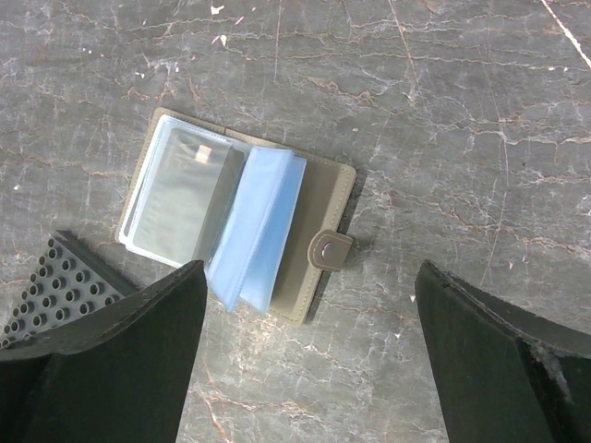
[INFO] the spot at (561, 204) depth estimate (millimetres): 208
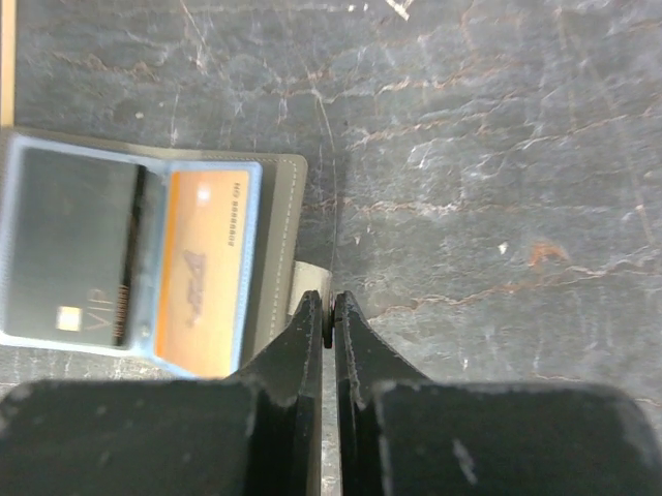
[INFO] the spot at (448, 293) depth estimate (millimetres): 222
